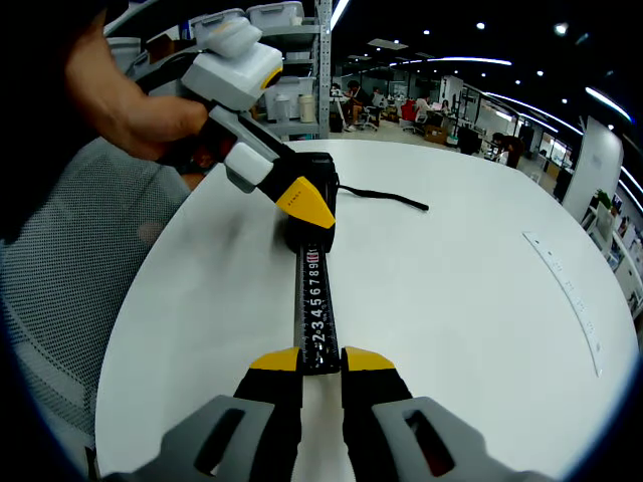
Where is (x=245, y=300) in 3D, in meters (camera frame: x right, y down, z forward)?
(-0.066, 0.044, 0.164)

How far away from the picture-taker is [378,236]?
228mm

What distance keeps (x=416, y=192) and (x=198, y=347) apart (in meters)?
0.349

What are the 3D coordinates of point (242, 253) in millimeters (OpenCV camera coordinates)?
(-84, 6, 205)

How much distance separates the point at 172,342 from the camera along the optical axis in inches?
4.96

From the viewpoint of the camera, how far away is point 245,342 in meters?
0.136

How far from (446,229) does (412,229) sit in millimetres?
53

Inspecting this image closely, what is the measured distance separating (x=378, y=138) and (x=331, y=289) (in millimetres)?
3926

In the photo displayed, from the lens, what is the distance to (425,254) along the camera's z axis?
208 mm

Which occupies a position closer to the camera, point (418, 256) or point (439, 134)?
point (418, 256)

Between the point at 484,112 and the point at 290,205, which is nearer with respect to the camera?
the point at 290,205

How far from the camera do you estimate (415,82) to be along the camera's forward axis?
3.969m

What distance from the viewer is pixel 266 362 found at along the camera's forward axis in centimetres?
8.4

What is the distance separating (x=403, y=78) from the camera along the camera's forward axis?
3977 millimetres

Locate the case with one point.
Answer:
(316, 172)

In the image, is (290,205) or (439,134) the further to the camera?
(439,134)

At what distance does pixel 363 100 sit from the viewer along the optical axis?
12.010 ft

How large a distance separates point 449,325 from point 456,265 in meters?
0.077
